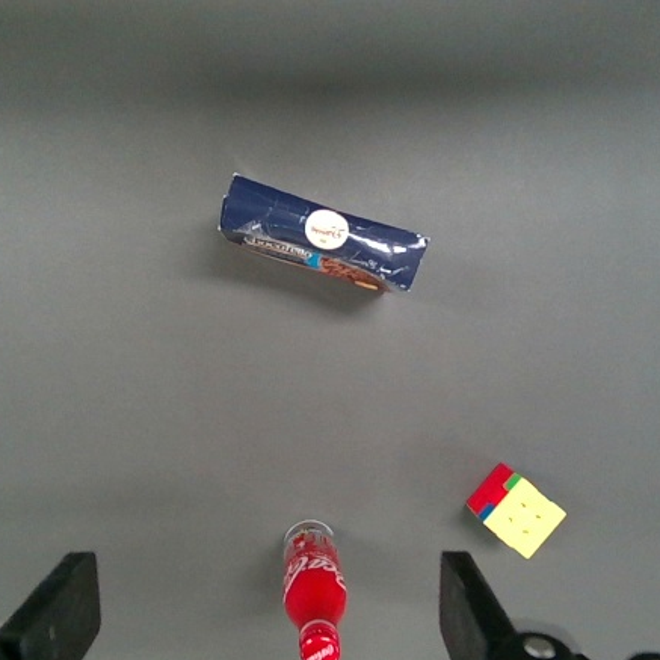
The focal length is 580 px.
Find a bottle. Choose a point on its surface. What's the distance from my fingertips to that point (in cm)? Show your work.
Where the fingertips would meet: pixel (263, 563), depth: about 15.5 cm
Bottle: pixel (314, 589), depth: about 46.1 cm
Ahead = object depth - fingertip depth = 46.1 - 15.5 = 30.6 cm
Right of the fingertips: about 2.1 cm
Down from the fingertips: about 12.7 cm
Total distance = sqrt(ahead^2 + right^2 + down^2) = sqrt(30.6^2 + 2.1^2 + 12.7^2) = 33.2 cm
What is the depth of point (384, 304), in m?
0.567
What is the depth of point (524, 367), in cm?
58.0
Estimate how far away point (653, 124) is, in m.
0.563
